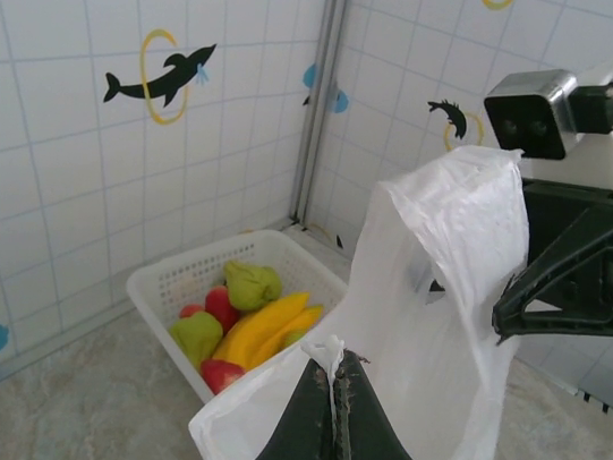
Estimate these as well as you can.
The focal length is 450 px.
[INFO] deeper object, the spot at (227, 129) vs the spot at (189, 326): the spot at (227, 129)
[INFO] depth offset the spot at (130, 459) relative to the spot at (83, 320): -174 millimetres
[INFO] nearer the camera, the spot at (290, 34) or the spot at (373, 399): the spot at (373, 399)
